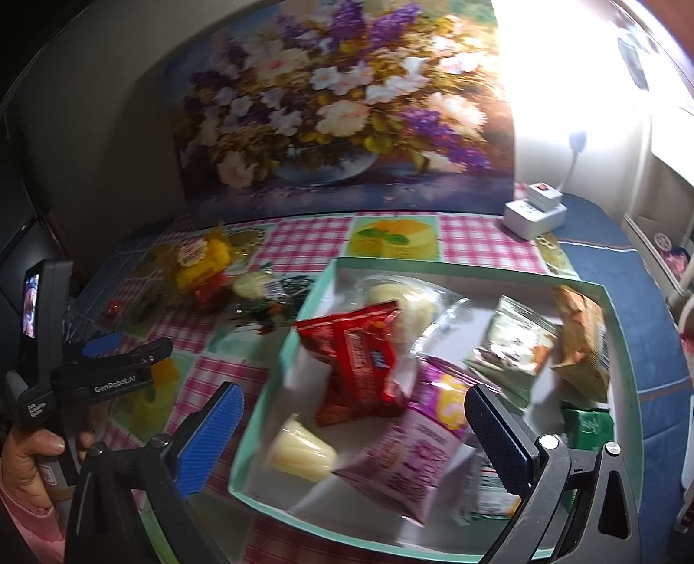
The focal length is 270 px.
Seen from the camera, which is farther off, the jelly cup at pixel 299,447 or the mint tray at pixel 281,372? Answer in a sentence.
My answer is the mint tray.
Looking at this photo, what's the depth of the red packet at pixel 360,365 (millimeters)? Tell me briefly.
Approximately 165 millimetres.
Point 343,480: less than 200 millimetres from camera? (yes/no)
yes
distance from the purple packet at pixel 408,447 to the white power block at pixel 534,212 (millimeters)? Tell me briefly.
~325 millimetres
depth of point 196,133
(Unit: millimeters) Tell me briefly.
Maybe 360 millimetres.
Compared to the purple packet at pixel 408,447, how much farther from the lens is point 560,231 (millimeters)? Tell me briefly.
by 163 millimetres
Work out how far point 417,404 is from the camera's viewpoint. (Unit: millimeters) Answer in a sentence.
It's 146 millimetres away.
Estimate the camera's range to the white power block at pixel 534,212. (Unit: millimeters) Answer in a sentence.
That's 277 millimetres.
